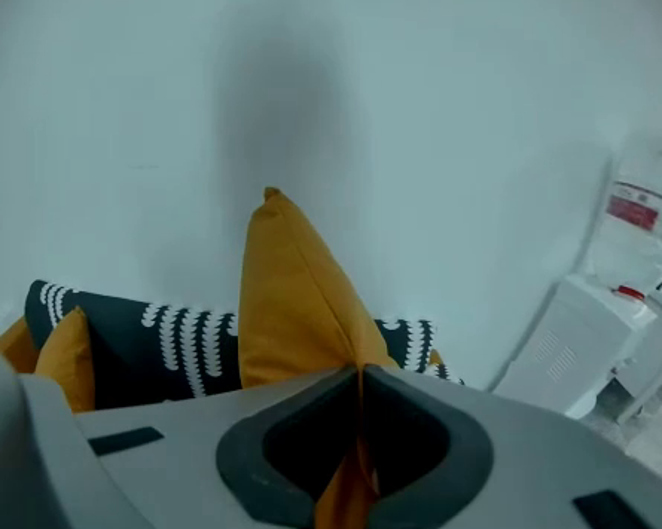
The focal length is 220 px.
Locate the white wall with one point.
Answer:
(329, 24)

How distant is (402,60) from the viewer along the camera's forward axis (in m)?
0.312

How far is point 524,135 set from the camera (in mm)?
351

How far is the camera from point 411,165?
40.5 cm

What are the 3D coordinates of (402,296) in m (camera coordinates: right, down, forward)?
(0.181, 0.083, 0.552)

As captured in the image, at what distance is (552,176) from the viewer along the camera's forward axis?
38.4cm

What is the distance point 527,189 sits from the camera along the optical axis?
1.337 ft

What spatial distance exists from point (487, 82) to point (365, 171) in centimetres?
32.7

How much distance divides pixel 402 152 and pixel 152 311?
2.450ft

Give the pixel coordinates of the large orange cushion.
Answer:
[292, 297]

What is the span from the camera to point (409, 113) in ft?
1.176

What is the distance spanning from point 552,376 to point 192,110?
120.7cm

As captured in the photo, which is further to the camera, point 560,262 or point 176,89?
point 560,262

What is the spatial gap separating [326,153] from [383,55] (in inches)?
8.57

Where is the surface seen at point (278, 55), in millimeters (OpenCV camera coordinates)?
(-107, -378, 318)

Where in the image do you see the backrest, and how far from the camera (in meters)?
(162,329), 0.535 meters

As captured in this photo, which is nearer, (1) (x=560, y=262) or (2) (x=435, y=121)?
(2) (x=435, y=121)

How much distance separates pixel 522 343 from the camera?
66.0 cm

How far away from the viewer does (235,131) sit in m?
0.384

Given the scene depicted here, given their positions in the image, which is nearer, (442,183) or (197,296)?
(442,183)
